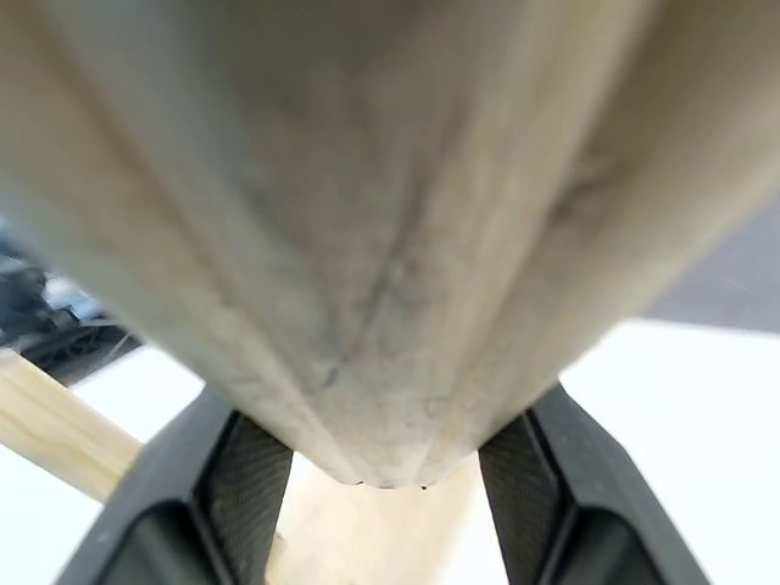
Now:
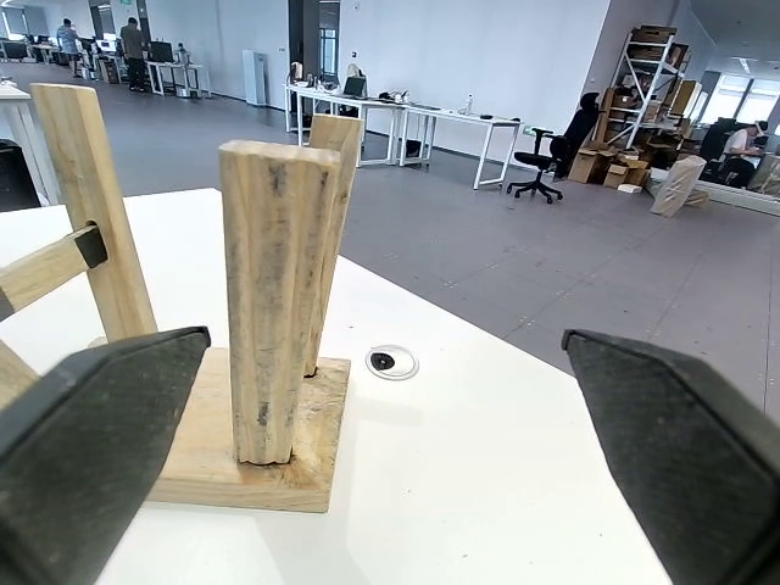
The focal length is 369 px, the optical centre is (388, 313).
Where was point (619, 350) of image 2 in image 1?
on the gripper
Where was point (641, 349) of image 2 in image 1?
on the gripper
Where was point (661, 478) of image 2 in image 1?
on the gripper
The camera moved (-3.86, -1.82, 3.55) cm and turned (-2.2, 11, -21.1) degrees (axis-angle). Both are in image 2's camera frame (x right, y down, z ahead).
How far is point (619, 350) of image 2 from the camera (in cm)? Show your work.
Same point in image 1: it moves with the camera, so can't triangulate
Estimated depth ≈ 7.7 cm
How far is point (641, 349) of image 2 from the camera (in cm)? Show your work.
Same point in image 1: it moves with the camera, so can't triangulate
Estimated depth ≈ 7.2 cm
